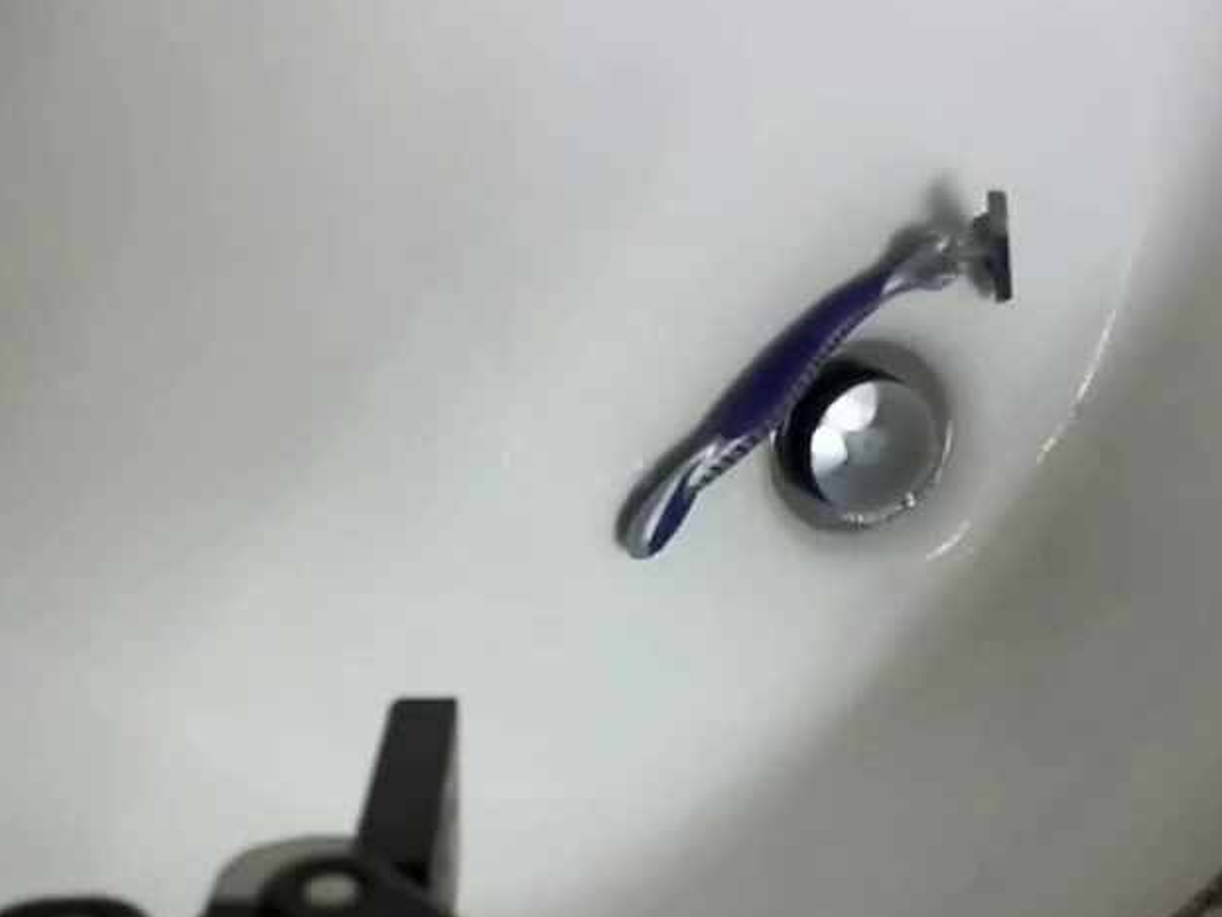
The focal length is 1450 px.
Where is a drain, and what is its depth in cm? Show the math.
Location: (862, 432)
Edges: (794, 511), (932, 373)
Size in the image = sqrt((932 - 794)**2 + (511 - 373)**2) = 195 px
Real size ~ 5.2 cm
Distance from the camera = focal length * real size / size in the image = 1450 * 5.2 / 195 = 38.7 cm
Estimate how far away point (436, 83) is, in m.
0.32
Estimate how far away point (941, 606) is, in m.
0.41
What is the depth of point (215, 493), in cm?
32.4
